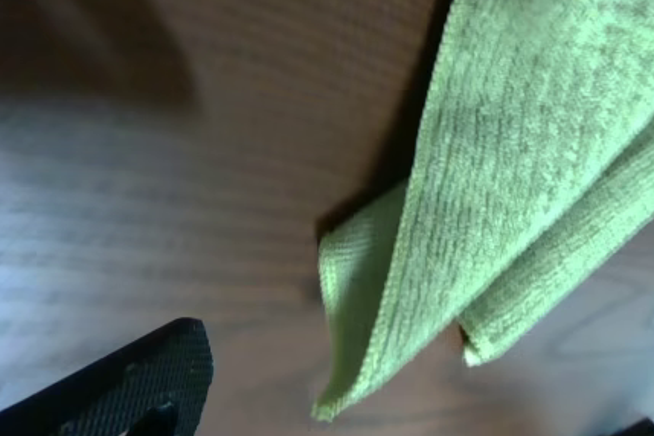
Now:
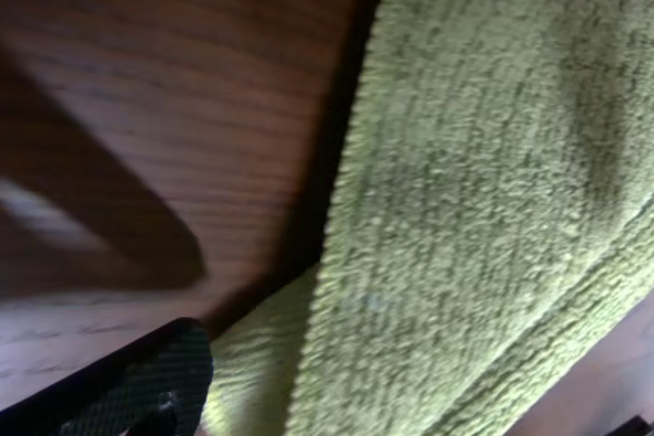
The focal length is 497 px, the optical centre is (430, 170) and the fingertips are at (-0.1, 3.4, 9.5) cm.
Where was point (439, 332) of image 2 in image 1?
[487, 218]
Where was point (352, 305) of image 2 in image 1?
[431, 196]
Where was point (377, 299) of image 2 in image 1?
[447, 193]
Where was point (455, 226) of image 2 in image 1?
[496, 148]
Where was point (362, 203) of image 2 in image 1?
[438, 129]
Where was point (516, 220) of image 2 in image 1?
[536, 148]
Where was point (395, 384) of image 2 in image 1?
[458, 251]
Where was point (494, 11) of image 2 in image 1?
[521, 8]
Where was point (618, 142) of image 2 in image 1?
[603, 99]
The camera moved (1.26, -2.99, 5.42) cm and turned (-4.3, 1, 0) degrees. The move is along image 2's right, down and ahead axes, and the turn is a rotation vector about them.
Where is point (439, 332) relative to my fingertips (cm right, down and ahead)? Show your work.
In image 1: (487, 218)
Lens distortion: small
With the camera's turn undone = (487, 218) rotated by (4.3, -1, 0) degrees = (478, 180)
Parallax in y = 180 - 332 = -152 px
Pixels from centre = 180 - 170 = 10 px
Depth = (focal length * move down - pixels from centre * move ahead) / parallax = (497 * (-2.99) - 10 * 5.42) / (-152) = (-1486.03 - 54.2) / (-152) = -1540.23 / (-152) = 10.1 cm
Right of the camera = (x - centre x) * depth / focal length = (439 - 430) * 10.1 / 497 = 0.2 cm
Down from the camera = (y - centre y) * depth / focal length = (332 - 170) * 10.1 / 497 = 3.3 cm
Offset = (right, down, depth) - fingertips = (0.2, 3.3, 10.1) - (-0.1, 3.4, 9.5) = (0.3, -0.1, 0.6) cm
Between the fingers? maybe
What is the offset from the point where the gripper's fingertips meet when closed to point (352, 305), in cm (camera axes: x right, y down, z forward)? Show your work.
In image 1: (431, 196)
Lens distortion: small
With the camera's turn undone = (431, 196) rotated by (4.3, -1, 0) degrees = (422, 159)
Parallax in y = 159 - 305 = -146 px
Pixels from centre = 159 - 170 = -11 px
Depth = (focal length * move down - pixels from centre * move ahead) / parallax = (497 * (-2.99) - (-11) * 5.42) / (-146) = (-1486.03 - (-59.62)) / (-146) = -1426.41 / (-146) = 9.8 cm
Right of the camera = (x - centre x) * depth / focal length = (352 - 430) * 9.8 / 497 = -1.5 cm
Down from the camera = (y - centre y) * depth / focal length = (305 - 170) * 9.8 / 497 = 2.7 cm
Offset = (right, down, depth) - fingertips = (-1.5, 2.7, 9.8) - (-0.1, 3.4, 9.5) = (-1.4, -0.7, 0.3) cm
Between the fingers? maybe
